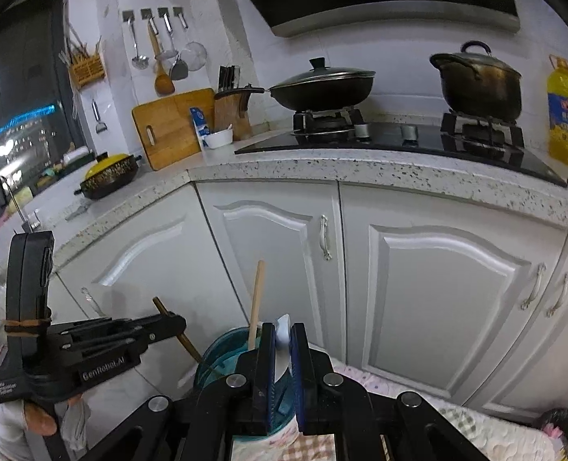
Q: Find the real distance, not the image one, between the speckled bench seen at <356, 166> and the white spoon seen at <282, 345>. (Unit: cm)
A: Approximately 34.1 cm.
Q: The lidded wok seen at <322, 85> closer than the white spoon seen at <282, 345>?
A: No.
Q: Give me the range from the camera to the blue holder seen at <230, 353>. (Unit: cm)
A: Approximately 25.6 cm.
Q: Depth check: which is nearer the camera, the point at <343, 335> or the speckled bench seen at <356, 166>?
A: The speckled bench seen at <356, 166>.
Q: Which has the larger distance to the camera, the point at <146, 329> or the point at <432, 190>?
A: The point at <432, 190>.
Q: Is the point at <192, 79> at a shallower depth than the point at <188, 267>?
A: No.
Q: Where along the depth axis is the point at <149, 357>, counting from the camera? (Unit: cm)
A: Approximately 62.4 cm.
